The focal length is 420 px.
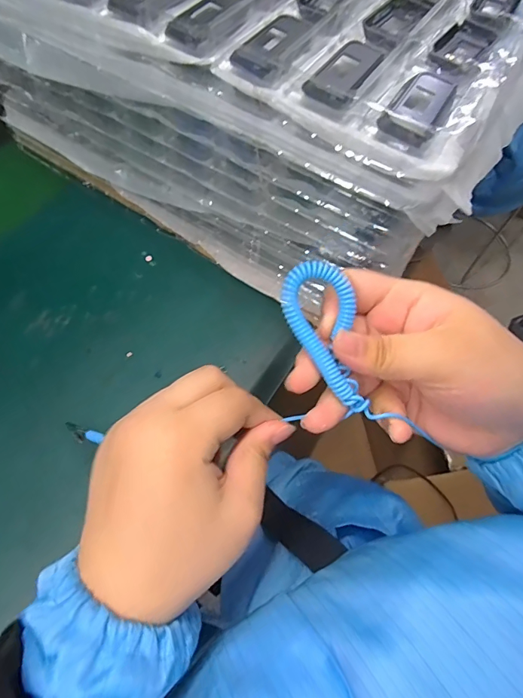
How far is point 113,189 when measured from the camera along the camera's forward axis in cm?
47.7

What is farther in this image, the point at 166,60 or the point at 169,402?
the point at 166,60

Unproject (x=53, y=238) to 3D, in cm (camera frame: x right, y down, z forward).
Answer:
(-23.7, -12.7, 45.9)

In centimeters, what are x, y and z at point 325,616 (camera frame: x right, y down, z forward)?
(3.1, 13.1, 22.0)

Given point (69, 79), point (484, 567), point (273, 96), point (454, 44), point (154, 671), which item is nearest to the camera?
point (154, 671)

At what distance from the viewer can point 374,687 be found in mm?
188

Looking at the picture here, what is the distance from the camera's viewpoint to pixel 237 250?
439 millimetres

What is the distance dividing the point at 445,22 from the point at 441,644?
1.506 feet

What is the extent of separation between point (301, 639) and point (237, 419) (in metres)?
0.109

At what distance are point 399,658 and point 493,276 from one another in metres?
1.484

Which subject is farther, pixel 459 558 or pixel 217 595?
pixel 217 595

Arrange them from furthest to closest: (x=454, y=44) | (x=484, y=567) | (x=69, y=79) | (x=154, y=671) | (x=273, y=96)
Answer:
(x=69, y=79) → (x=454, y=44) → (x=273, y=96) → (x=484, y=567) → (x=154, y=671)

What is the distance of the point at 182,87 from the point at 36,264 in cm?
24.5

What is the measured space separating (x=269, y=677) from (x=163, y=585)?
6.8 centimetres

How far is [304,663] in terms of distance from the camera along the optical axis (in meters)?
0.204

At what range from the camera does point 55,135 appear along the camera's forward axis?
0.459 m

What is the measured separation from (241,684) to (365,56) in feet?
1.301

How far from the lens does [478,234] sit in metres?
1.367

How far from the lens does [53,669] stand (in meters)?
0.176

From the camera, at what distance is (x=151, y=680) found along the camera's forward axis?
18.3 cm

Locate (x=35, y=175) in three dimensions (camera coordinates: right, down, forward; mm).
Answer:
(-276, -214, 489)

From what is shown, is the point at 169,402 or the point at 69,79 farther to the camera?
the point at 69,79

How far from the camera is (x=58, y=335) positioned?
0.406 m
